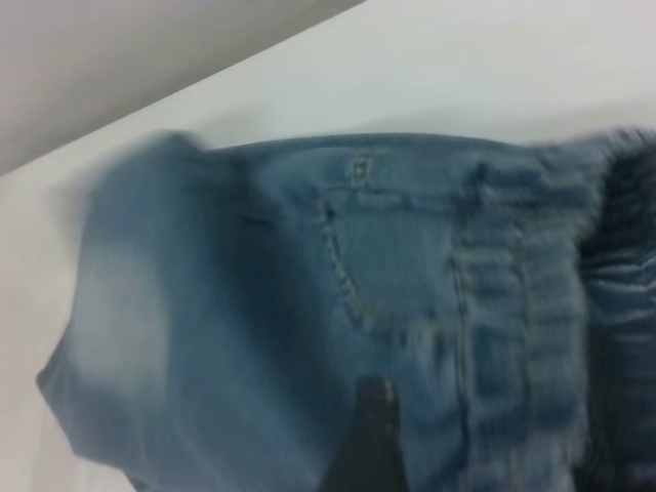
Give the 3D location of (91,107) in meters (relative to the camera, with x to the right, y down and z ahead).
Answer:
(-0.254, -0.161, 0.696)

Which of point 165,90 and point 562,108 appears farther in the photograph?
point 165,90

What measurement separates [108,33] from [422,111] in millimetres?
360

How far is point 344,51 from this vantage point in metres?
0.41

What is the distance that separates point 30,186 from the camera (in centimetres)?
74.5

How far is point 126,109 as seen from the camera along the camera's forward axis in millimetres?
691

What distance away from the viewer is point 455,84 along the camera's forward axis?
32.9 centimetres

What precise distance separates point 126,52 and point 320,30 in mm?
249

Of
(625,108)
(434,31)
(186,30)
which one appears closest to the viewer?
(625,108)

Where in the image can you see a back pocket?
[395, 256]

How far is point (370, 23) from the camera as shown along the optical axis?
39.5 centimetres

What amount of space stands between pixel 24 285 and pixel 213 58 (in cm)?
32.6

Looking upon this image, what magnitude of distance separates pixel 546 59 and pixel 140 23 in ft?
1.26

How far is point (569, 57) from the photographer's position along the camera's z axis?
0.28 metres

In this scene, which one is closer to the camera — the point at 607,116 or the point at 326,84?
the point at 607,116

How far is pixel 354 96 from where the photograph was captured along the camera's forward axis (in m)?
0.39

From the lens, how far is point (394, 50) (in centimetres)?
37.2

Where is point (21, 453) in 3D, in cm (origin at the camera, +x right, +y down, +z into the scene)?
(-28.2, 18.9, 59.1)
